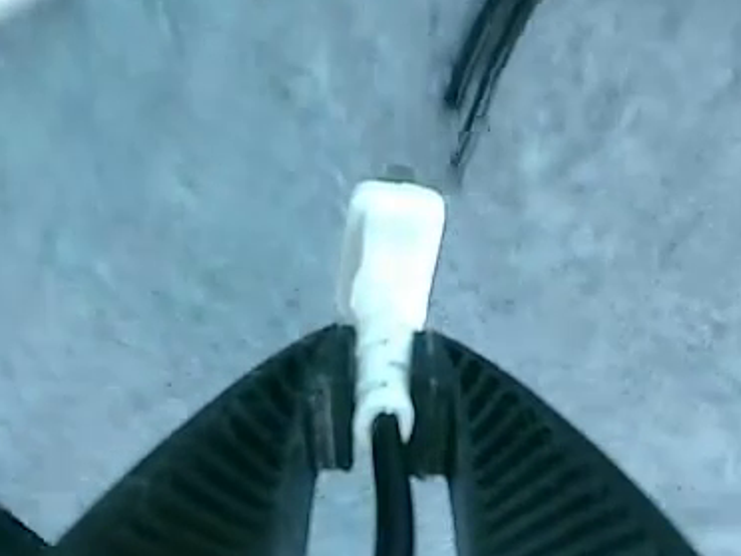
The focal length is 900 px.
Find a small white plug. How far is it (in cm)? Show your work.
Position in the image: (393, 240)
Edge pixels: (361, 445), (401, 183)
Span in the image = sqrt((401 - 361)^2 + (445 - 183)^2) = 265 px
Actual span: about 4.1 cm
Distance = focal length * actual span / span in the image = 900 * 4.1 / 265 = 13.9 cm
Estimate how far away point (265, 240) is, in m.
0.22
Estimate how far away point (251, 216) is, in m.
0.22
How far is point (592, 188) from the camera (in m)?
0.21
